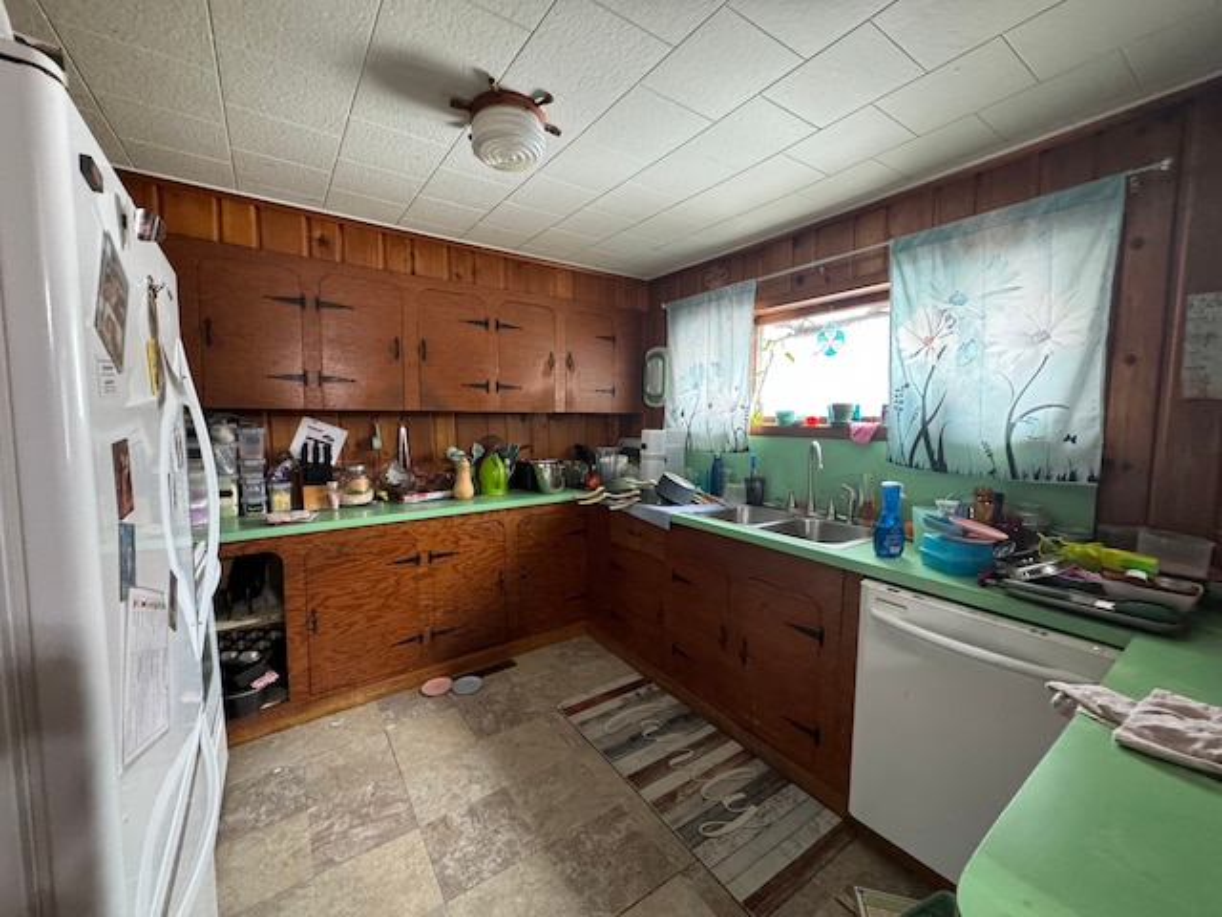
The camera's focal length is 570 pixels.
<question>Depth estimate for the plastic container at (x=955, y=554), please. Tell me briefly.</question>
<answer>The plastic container at (x=955, y=554) sits about 1.53 metres away.</answer>
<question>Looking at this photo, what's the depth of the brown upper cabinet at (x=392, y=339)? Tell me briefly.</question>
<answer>The depth is 2.51 metres.</answer>
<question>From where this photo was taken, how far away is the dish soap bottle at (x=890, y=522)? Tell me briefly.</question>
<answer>Close to 1.71 metres.</answer>
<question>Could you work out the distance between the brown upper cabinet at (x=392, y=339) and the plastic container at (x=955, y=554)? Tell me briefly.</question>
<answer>About 2.27 metres apart.</answer>
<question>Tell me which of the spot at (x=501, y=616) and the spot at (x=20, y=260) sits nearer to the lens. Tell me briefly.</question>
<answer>The spot at (x=20, y=260), it seems.</answer>
